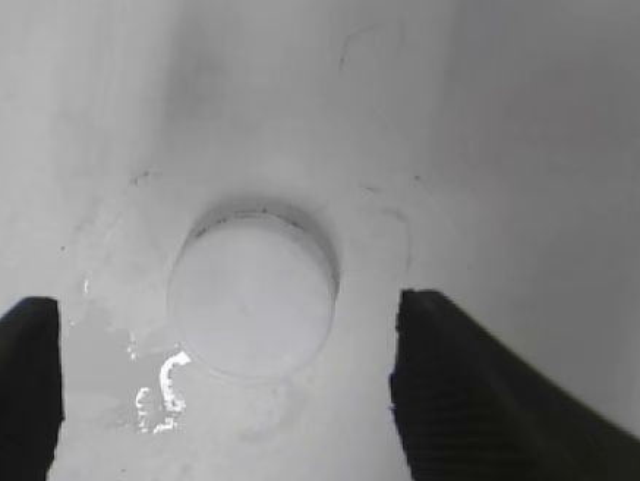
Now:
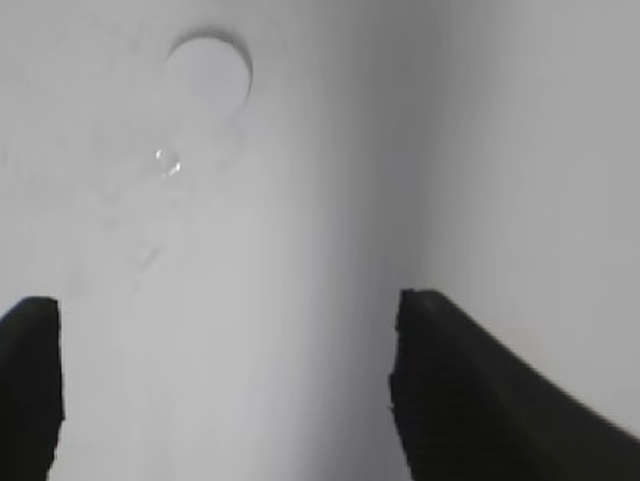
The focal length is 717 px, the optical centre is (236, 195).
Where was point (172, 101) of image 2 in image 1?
[165, 328]
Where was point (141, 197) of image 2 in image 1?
[87, 470]
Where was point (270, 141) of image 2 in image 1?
[331, 430]
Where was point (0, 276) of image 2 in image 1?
out of view
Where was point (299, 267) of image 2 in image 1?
out of view
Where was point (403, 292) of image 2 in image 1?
on the gripper
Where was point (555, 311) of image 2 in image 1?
out of view
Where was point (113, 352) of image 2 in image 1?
out of view
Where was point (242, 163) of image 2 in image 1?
[274, 454]
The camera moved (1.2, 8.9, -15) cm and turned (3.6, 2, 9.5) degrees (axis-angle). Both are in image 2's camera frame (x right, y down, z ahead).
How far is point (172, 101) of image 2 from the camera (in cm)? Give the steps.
Match in image 1: (165, 328)
Lens distortion: small
With the camera's turn undone = (165, 328) rotated by (-3.6, -2, -9.5) degrees = (166, 388)
Parallax in y = 388 − 101 = 287 px
Pixels from centre = 388 − 195 = 193 px
Depth = (focal length × move down − pixels from centre × move ahead) ÷ parallax = (717 × 8.9 − 193 × (-15)) ÷ 287 = (6381.3 − (-2895)) ÷ 287 = 9276.3 ÷ 287 = 32.3 cm
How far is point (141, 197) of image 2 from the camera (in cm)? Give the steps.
Match in image 1: (87, 470)
Lens distortion: small
With the camera's turn undone = (87, 470) rotated by (-3.6, -2, -9.5) degrees = (109, 549)
Parallax in y = 549 − 197 = 352 px
Pixels from centre = 549 − 195 = 354 px
Depth = (focal length × move down − pixels from centre × move ahead) ÷ parallax = (717 × 8.9 − 354 × (-15)) ÷ 352 = (6381.3 − (-5310)) ÷ 352 = 11691.3 ÷ 352 = 33.2 cm
